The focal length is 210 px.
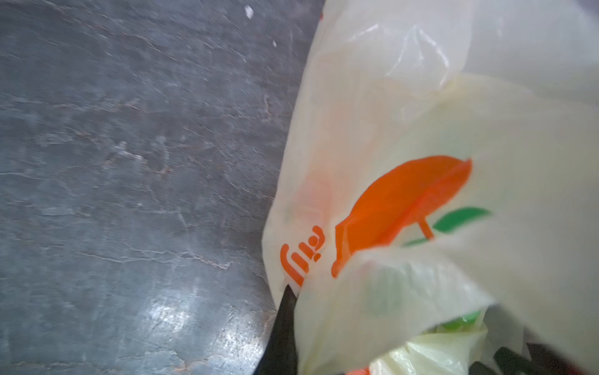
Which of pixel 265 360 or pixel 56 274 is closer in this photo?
pixel 265 360

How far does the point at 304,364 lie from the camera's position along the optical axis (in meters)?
0.06

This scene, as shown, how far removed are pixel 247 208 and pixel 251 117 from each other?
74 mm

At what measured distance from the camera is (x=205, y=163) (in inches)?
6.58

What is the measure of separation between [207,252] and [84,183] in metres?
0.10

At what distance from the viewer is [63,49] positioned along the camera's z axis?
0.504 ft

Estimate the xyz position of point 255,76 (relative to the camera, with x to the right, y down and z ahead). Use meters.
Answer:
(-0.038, -0.087, 0.188)

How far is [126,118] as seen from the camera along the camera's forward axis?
15.8 cm

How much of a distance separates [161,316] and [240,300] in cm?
5.4

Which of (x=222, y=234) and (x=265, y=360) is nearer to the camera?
(x=265, y=360)

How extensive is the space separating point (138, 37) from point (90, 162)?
99 millimetres

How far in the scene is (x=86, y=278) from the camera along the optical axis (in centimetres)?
13.8

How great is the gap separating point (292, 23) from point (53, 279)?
10.36 inches

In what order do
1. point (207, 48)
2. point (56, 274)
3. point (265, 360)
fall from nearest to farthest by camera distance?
point (265, 360) < point (56, 274) < point (207, 48)

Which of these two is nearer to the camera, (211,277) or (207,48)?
(211,277)

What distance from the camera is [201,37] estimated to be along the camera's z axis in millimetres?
181

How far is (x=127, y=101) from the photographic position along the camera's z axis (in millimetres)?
159

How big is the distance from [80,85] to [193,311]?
175 mm

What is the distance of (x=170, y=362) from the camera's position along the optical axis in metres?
0.14

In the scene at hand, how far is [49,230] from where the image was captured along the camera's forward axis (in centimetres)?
13.7

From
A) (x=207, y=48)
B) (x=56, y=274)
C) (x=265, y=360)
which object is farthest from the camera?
(x=207, y=48)

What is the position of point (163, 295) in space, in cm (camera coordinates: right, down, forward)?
(-9.5, 7.6, 14.8)

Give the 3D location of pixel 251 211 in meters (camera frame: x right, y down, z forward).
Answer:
(-0.038, 0.023, 0.171)
